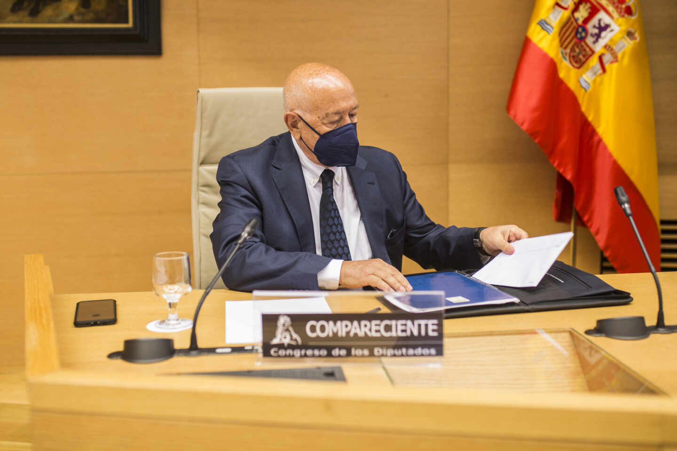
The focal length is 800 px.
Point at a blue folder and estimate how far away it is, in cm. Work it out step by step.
Position in the image: (452, 291)
Opposite edges: (386, 297), (518, 299)
Size in the image = √((518 − 386)² + (299 − 297)²) = 132 px
Real size ≈ 27.8 cm
Distance = focal length × real size ÷ size in the image = 800 × 27.8 ÷ 132 = 168.5 cm
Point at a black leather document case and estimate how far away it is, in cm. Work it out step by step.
Position in the image: (552, 294)
Opposite edges: (445, 310), (628, 292)
Size in the image = √((628 − 445)² + (310 − 292)²) = 184 px
Real size ≈ 38.1 cm
Distance = focal length × real size ÷ size in the image = 800 × 38.1 ÷ 184 = 165.7 cm
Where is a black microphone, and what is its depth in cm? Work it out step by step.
Position in the image: (166, 345)
Opposite edges: (147, 362), (257, 219)
Size in the image = √((257 − 147)² + (362 − 219)²) = 180 px
Real size ≈ 31.1 cm
Distance = focal length × real size ÷ size in the image = 800 × 31.1 ÷ 180 = 138.2 cm
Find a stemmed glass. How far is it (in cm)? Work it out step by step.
Position in the image: (172, 286)
Opposite edges: (170, 252), (174, 330)
Size in the image = √((174 − 170)² + (330 − 252)²) = 78 px
Real size ≈ 14.7 cm
Distance = focal length × real size ÷ size in the image = 800 × 14.7 ÷ 78 = 150.8 cm
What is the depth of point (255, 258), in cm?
178.3
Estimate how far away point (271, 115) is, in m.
2.19
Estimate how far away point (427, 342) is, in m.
1.33
